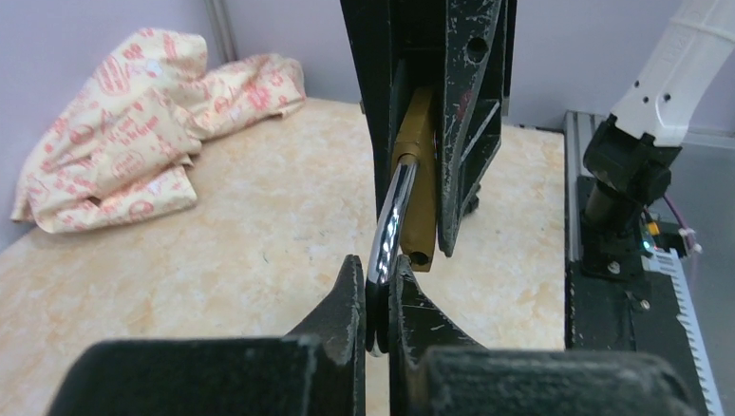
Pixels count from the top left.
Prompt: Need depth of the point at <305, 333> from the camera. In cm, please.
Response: Around 8.3 centimetres.

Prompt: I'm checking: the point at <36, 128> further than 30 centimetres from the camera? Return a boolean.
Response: True

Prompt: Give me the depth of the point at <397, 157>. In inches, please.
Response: Estimated at 6.0 inches.

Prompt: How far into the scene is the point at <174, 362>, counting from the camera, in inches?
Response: It's 1.3 inches away.

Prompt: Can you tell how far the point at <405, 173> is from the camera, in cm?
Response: Close to 14.5 centimetres.

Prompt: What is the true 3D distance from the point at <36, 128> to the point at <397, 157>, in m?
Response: Looks like 0.654 metres.

